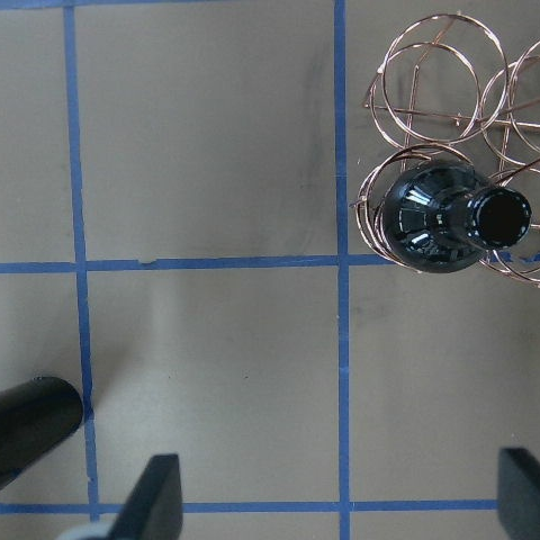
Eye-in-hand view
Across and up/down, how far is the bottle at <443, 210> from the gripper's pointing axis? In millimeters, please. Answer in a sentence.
Aligning the claw with the bottle at <443, 210> in the gripper frame takes 67mm right and 76mm up.

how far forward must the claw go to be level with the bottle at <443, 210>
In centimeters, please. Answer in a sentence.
Along the gripper's pointing direction, the bottle at <443, 210> lies ahead of the fingertips by 13.1cm.

